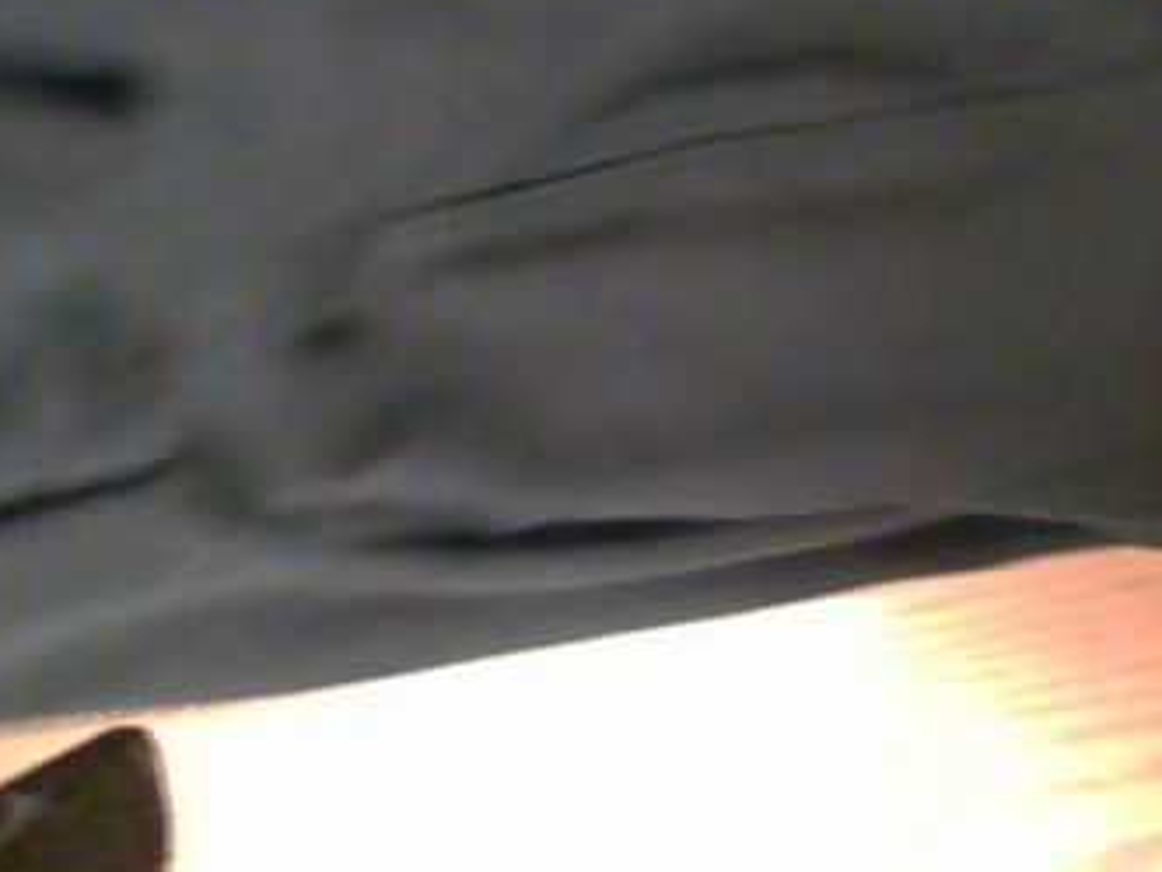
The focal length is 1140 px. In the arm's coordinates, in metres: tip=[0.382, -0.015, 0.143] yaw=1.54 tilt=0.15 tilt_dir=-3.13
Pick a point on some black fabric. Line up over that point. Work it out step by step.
Black fabric: pixel (530, 253)
Going straight down, the gripper lands at: (711, 422)
Offset right in the picture ≈ -0.036 m
Offset up in the picture ≈ 0.029 m
Picture right, in the arm's axes = (cos(yaw), sin(yaw)) = (cos(1.54), sin(1.54)) = (0.031, 1.000)
Picture up, in the arm's axes = (-sin(yaw), cos(yaw)) = (-1.000, 0.031)
Move = offset right · picture right + offset up · picture up = -0.036 · (0.031, 1.000) + 0.029 · (-1.000, 0.031) = (-0.030, -0.035) m
Target = tip + move = (0.382, -0.015) + (-0.030, -0.035) = (0.352, -0.050) m
Distance to move = √((-0.030)² + (-0.035)²) = 0.046 m
Lined up before the move (within 0.02 m)? 0.046 ≥ 0.02, so no
